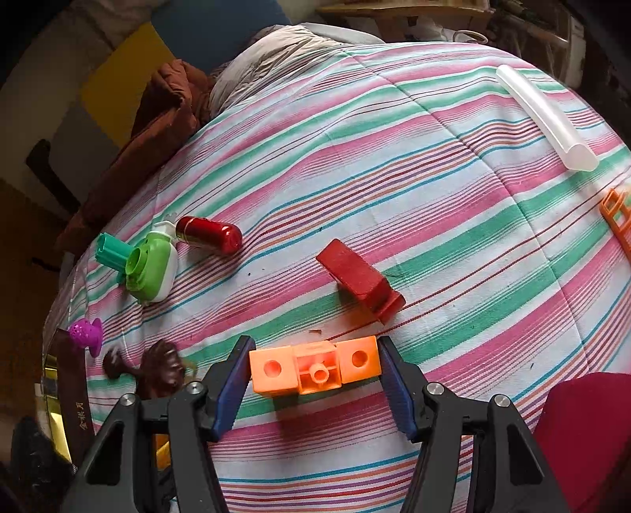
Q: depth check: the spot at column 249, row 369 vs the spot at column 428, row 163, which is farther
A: The spot at column 428, row 163 is further away.
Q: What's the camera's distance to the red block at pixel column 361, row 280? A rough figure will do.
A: 4 inches or so.
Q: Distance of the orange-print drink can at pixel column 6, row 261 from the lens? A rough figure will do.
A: I can't spot any orange-print drink can.
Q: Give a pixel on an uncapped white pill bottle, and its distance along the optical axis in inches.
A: I can't find the uncapped white pill bottle in this picture.
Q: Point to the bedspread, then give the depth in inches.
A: column 434, row 166, 6 inches
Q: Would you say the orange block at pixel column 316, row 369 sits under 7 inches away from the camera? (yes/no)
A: Yes
